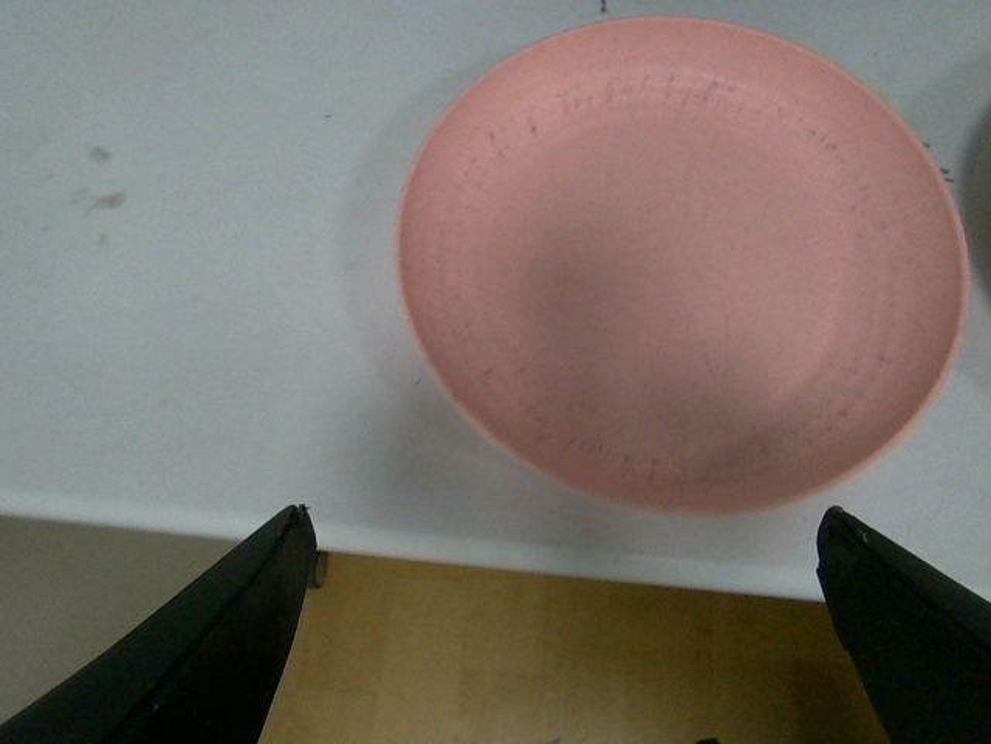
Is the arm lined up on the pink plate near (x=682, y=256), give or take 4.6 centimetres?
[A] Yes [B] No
[B] No
